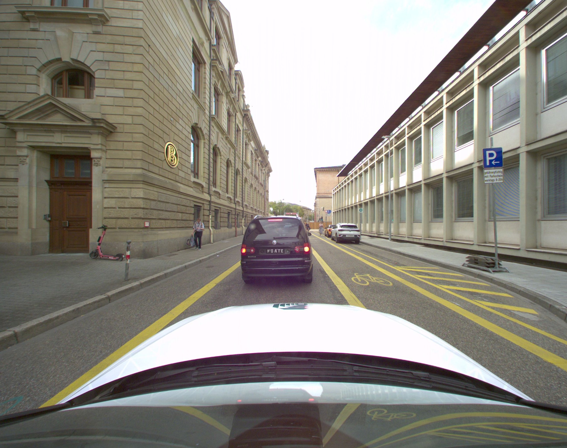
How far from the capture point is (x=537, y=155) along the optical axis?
751 cm

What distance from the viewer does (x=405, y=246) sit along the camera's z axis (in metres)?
13.2

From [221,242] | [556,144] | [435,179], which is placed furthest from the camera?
[221,242]

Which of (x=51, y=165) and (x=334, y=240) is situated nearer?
(x=51, y=165)

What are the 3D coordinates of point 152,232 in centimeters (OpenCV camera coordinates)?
(-560, 41, 879)

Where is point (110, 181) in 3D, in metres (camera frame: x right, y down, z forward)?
(-6.79, -1.57, 8.14)

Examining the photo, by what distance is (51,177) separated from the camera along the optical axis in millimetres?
8527

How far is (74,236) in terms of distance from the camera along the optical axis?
28.3 ft

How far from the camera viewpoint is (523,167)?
7.67 metres

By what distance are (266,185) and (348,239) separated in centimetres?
3621

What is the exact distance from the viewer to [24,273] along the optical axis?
5624mm

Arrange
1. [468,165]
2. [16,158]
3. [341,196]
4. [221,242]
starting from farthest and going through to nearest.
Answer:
1. [341,196]
2. [221,242]
3. [468,165]
4. [16,158]

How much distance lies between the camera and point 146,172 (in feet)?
28.4

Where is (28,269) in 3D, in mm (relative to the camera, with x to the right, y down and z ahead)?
(-7405, 1307, 6060)

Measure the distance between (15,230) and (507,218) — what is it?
19064mm

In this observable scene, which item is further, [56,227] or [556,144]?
[56,227]

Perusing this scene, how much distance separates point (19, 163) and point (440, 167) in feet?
64.5

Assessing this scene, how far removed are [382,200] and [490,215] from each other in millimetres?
11375

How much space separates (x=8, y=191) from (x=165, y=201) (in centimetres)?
513

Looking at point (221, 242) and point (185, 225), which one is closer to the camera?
point (185, 225)

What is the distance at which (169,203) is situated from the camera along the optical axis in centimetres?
1021

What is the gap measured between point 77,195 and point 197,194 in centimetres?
539

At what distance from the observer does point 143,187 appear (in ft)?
27.5
